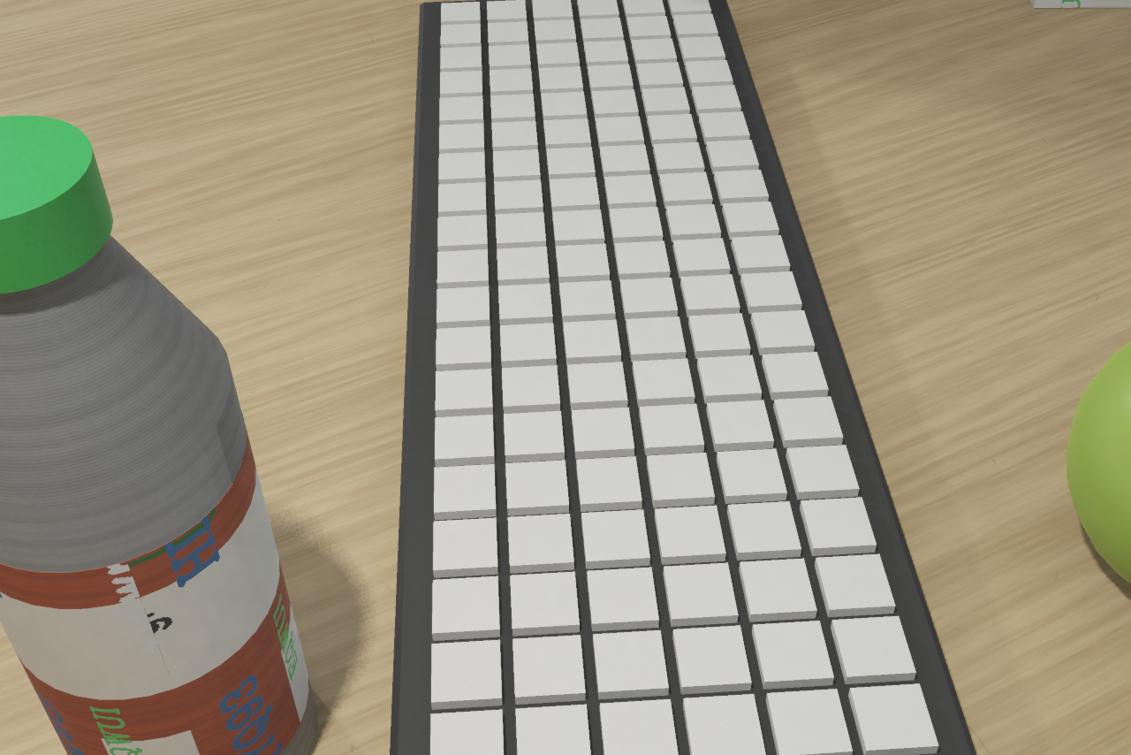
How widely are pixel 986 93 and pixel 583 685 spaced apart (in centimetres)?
33.0

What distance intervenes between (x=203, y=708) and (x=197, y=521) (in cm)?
4.9

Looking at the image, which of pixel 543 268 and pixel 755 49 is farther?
pixel 755 49

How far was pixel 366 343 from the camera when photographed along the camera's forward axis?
0.411m

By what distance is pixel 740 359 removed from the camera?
37.8 cm

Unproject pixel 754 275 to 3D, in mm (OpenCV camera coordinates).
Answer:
(59, -32, 406)

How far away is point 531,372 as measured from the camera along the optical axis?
0.375 meters

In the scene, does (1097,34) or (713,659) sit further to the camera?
(1097,34)

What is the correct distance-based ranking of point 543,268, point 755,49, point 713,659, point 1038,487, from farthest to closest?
point 755,49, point 543,268, point 1038,487, point 713,659

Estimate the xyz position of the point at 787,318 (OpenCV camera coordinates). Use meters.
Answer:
(0.067, -0.018, 0.391)

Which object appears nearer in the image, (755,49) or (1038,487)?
(1038,487)

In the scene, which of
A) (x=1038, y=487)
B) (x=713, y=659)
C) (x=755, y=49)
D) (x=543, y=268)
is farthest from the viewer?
(x=755, y=49)

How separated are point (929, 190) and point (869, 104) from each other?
0.060 m

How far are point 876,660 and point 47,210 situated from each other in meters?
0.205

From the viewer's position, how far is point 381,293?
16.89 inches

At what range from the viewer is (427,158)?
1.517ft

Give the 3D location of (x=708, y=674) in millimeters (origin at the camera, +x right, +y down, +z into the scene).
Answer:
(33, 68, 299)

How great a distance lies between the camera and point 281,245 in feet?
1.474

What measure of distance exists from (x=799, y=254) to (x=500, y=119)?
127mm

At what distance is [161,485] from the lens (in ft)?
0.721

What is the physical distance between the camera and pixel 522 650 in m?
0.304

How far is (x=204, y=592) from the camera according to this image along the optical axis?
0.791 ft

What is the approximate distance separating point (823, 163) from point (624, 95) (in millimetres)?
78
